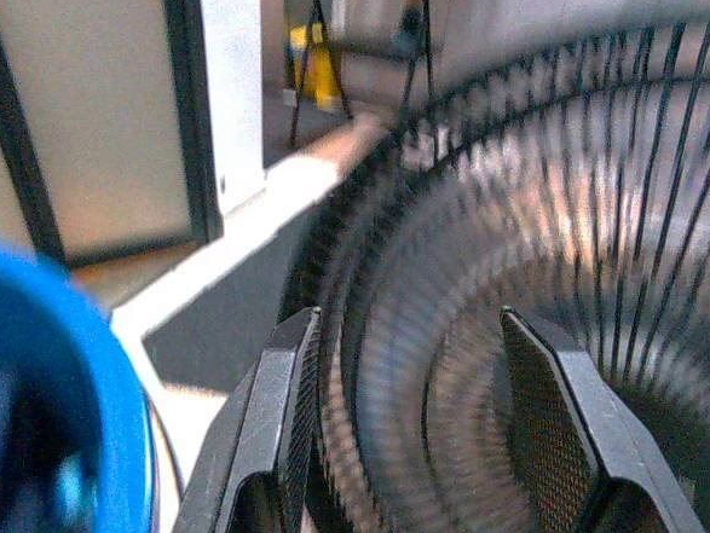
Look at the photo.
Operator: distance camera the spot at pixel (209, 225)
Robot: 114.3 centimeters.
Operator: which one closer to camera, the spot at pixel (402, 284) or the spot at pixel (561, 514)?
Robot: The spot at pixel (561, 514).
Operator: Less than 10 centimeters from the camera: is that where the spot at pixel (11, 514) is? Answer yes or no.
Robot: No.
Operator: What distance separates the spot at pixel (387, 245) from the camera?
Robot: 24.4 centimeters.
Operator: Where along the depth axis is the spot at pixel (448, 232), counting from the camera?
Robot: 23.5 centimeters.
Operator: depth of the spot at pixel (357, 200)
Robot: 24.2 centimeters.
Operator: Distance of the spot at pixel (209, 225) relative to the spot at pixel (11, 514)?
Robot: 99.9 centimeters.
